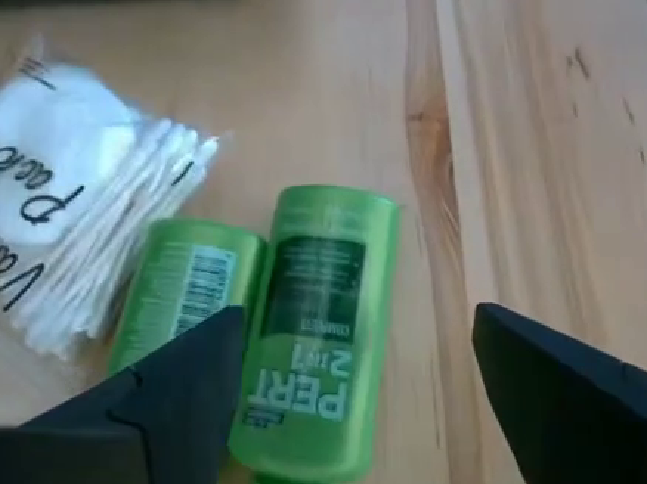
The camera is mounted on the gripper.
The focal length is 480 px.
Looking through the wrist camera, the vertical separation between the gripper's forward line and the bottle at (302, 431) is 31 mm down.
The sideways correction needed to align the end effector with the bottle at (302, 431) is 16 mm to the left.
